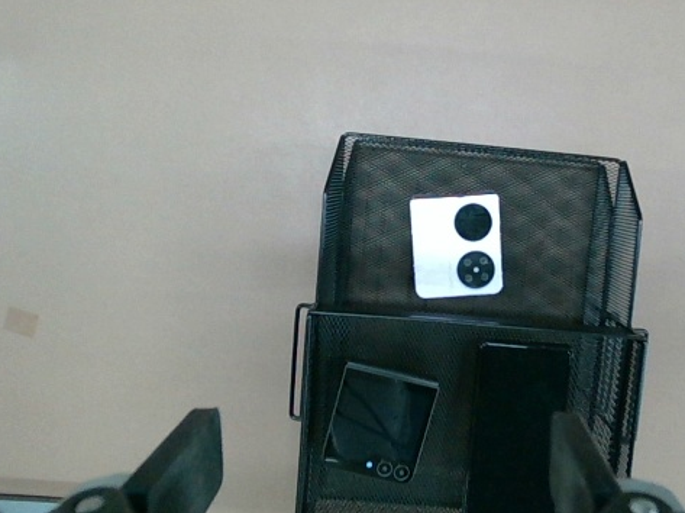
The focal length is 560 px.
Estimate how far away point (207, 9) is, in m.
0.534
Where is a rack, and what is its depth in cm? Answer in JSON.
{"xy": [620, 305], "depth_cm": 45.5}
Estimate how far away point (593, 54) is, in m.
0.543
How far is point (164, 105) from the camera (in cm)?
53.8
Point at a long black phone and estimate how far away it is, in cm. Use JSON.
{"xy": [519, 438], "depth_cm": 45.4}
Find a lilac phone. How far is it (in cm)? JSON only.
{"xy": [456, 245], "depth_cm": 47.0}
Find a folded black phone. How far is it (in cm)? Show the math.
Position in the image: (380, 420)
Edge pixels: (366, 469), (392, 373)
Size in the image = √((392 - 366)² + (469 - 373)²) = 99 px
Real size ≈ 7.7 cm
Distance from the camera = focal length · real size / size in the image = 560 · 7.7 / 99 = 43.6 cm
